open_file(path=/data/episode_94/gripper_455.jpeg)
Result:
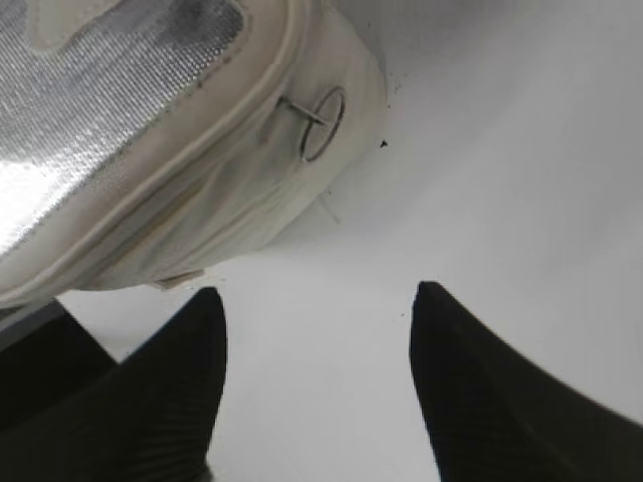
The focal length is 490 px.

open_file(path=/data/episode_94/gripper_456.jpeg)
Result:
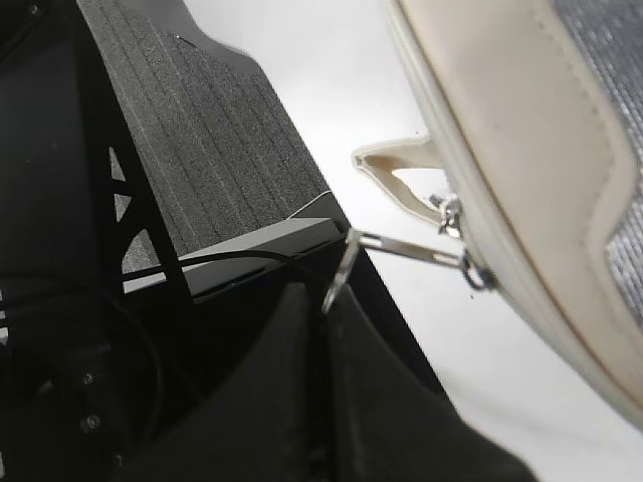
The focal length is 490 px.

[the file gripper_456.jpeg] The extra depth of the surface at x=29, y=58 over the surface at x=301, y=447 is 335 millimeters.
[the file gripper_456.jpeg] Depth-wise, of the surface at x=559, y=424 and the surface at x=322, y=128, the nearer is the surface at x=559, y=424.
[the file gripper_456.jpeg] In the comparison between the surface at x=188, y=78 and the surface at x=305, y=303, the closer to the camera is the surface at x=305, y=303.
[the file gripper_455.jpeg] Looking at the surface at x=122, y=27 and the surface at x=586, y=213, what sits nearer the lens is the surface at x=122, y=27.
